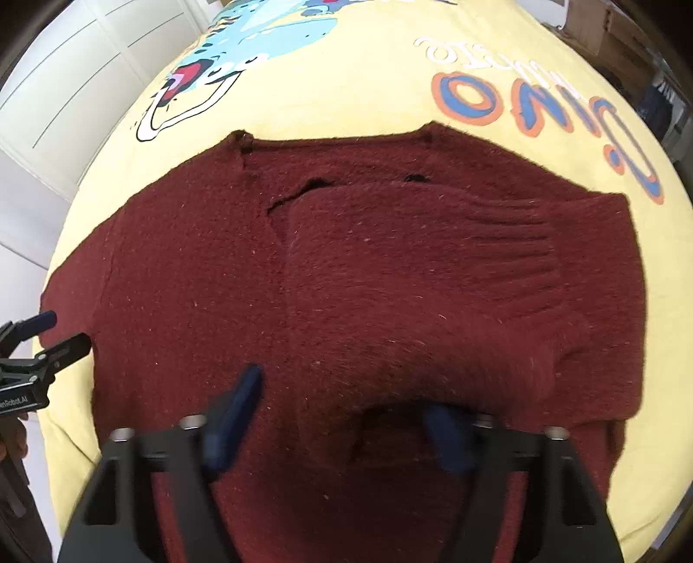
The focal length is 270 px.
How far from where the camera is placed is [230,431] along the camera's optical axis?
73mm

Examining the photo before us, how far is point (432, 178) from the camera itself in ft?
0.559

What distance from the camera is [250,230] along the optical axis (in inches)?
7.29

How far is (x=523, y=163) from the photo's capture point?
0.160m

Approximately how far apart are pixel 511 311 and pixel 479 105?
0.221m

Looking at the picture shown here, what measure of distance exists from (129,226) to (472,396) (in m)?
0.302

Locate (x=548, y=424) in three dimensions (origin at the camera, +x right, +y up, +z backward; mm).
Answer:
(128, -80, -117)

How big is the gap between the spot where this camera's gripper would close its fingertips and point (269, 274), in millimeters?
83

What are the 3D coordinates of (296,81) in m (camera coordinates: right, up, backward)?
(-0.060, 0.277, -0.263)

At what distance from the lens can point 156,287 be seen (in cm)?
17.5

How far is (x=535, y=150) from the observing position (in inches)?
6.89

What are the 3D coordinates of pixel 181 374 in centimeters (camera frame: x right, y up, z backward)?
(-10.8, -5.2, -15.1)

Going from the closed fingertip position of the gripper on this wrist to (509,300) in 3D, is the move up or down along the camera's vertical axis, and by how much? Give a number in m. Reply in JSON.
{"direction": "up", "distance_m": 0.034}

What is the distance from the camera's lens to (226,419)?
2.96 inches

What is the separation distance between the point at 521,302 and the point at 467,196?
2.87 inches

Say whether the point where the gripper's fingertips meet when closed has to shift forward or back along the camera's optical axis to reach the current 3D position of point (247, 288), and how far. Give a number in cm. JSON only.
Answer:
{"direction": "forward", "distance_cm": 4.0}

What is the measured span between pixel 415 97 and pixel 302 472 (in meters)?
0.334

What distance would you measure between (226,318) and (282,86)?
0.995 ft

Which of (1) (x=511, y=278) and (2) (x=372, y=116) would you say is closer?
(1) (x=511, y=278)

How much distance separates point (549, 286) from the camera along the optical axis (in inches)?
5.23

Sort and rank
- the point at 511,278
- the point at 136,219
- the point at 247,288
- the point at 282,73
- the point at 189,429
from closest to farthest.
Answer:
1. the point at 189,429
2. the point at 511,278
3. the point at 247,288
4. the point at 136,219
5. the point at 282,73

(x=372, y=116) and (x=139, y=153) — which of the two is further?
(x=139, y=153)

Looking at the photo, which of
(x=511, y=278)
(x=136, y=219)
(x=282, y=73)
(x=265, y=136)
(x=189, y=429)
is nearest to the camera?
(x=189, y=429)

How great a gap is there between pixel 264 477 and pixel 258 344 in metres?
0.084

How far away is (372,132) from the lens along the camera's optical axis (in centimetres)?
20.8

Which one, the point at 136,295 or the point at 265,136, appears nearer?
the point at 136,295

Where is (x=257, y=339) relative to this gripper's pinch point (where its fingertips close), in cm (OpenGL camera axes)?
(-5.4, 1.0, -2.9)
